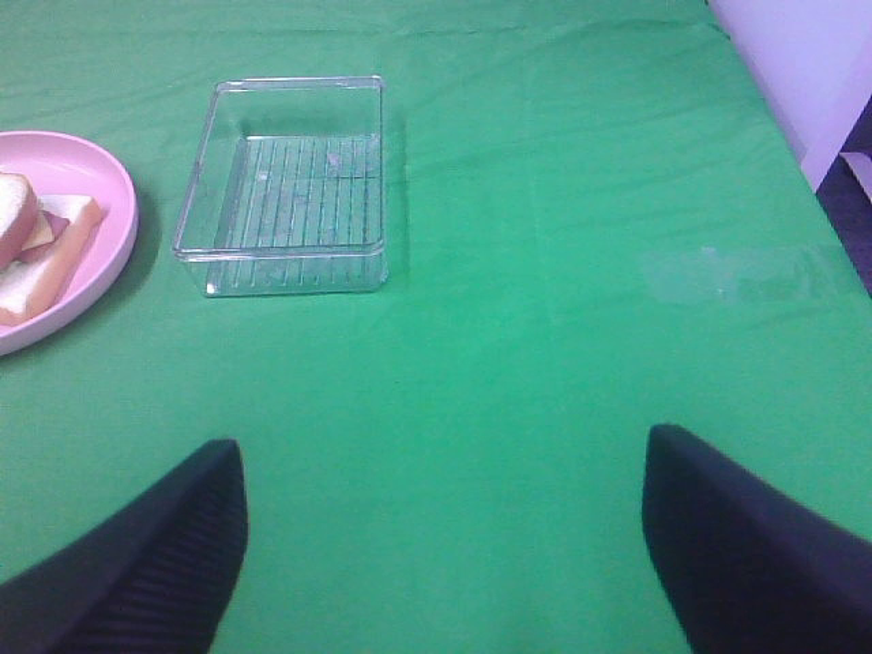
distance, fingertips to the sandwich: 42.1 cm
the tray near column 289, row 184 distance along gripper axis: 43.2 cm
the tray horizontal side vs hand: left
